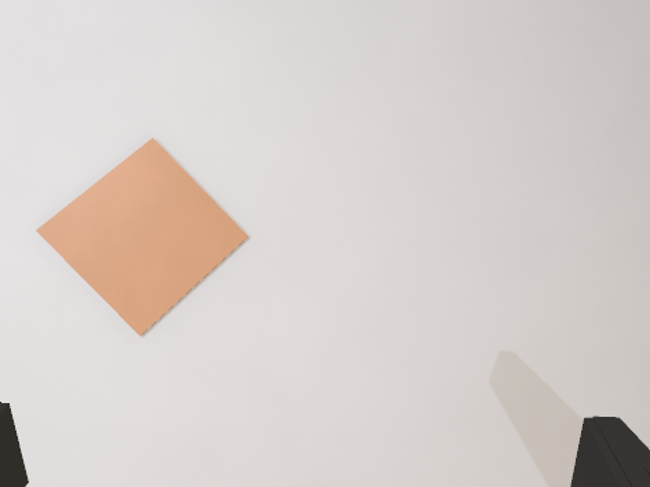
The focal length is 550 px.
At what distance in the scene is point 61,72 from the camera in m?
0.305

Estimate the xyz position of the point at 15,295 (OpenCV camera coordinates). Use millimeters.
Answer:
(-154, 25, 288)

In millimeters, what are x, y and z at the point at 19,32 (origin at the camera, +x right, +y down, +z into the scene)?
(-165, -115, 303)

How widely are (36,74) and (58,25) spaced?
3.1 centimetres

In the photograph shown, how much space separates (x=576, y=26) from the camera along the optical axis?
1.219 ft

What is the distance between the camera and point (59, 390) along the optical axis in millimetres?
286

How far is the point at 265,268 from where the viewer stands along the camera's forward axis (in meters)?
0.312

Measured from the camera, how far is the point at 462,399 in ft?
1.060

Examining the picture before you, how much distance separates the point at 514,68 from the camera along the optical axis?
358mm

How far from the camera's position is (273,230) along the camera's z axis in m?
0.315

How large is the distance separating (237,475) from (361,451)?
0.219 ft

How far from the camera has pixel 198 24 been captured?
322 mm

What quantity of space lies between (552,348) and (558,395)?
2.8 centimetres

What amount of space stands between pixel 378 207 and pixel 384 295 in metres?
0.052
